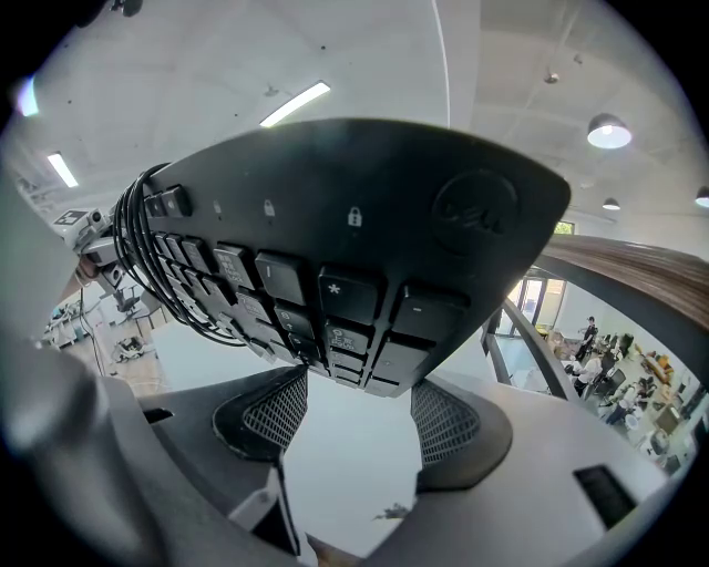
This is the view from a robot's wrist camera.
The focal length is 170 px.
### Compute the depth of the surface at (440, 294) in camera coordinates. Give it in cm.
Around 4.7 centimeters.

